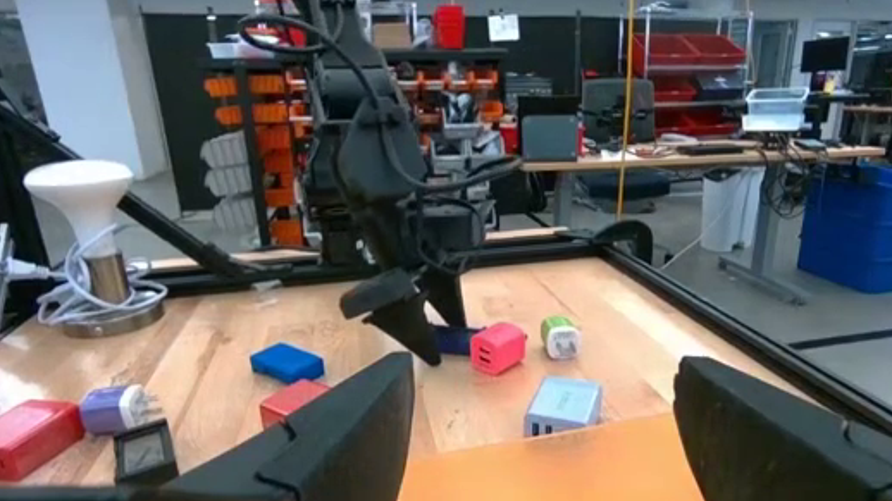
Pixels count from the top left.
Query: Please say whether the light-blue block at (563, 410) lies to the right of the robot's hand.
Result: yep
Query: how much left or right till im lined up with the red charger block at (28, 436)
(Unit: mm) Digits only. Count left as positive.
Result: +321
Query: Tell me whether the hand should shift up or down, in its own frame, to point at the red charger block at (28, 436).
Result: down
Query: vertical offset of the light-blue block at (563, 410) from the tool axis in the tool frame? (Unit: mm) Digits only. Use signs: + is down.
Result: +164
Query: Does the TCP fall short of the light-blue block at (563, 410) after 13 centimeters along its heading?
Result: yep
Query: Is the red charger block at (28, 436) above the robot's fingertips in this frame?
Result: nope
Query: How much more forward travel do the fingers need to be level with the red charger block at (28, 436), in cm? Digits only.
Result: 21
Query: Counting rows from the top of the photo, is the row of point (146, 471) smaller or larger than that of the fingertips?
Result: larger
